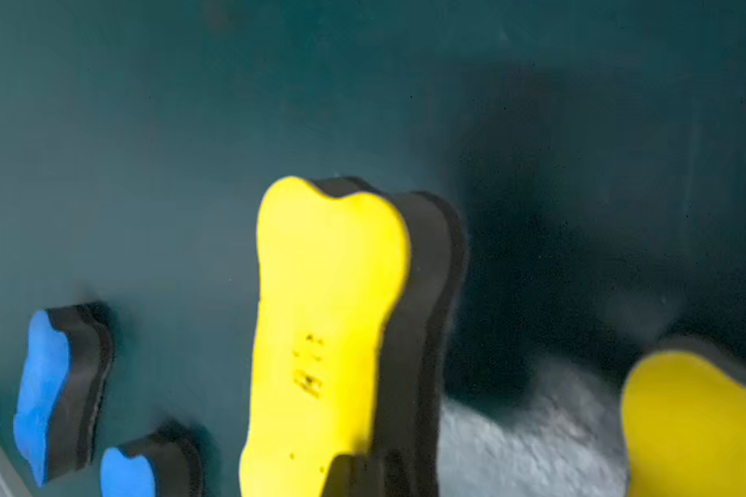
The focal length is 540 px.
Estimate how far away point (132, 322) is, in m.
0.231
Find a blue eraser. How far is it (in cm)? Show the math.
Location: (69, 351)
Endpoints: (19, 388), (100, 401)
Span in the image = √((100 − 19)² + (401 − 388)²) = 82 px
Physical span ≈ 3.7 cm
Depth = focal length × physical span / span in the image = 540 × 3.7 / 82 = 24.4 cm
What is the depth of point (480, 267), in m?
0.135
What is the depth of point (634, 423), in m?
0.096
